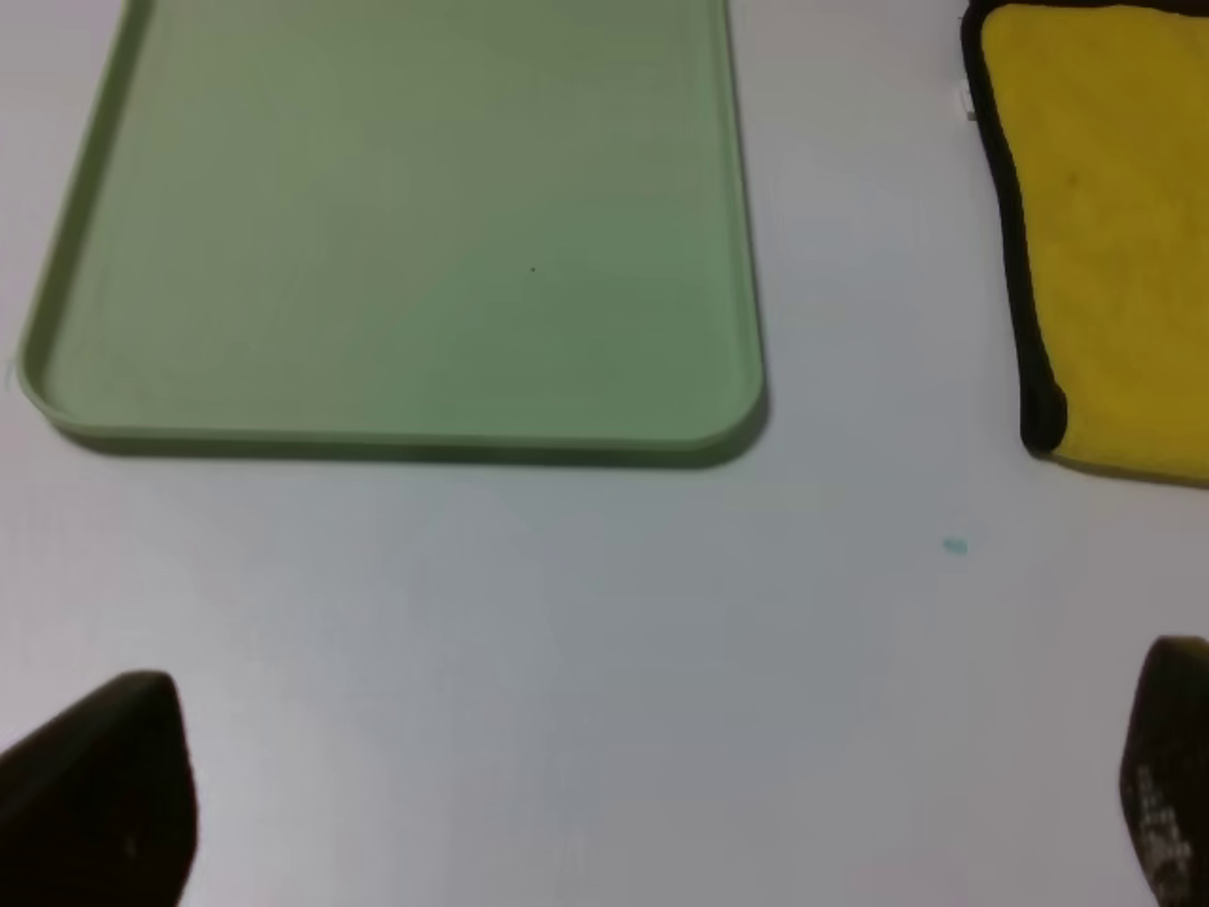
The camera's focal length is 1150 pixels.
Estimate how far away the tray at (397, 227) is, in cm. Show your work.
Physical size ≈ 26.5 cm
Edge pixels: (57, 234), (749, 234)
Size in the image = 749 - 57 = 692 px
Distance = focal length × physical size / size in the image = 1150 × 26.5 / 692 = 44.0 cm
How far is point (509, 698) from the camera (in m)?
0.361
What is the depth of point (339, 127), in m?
0.486
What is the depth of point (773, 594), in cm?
38.7
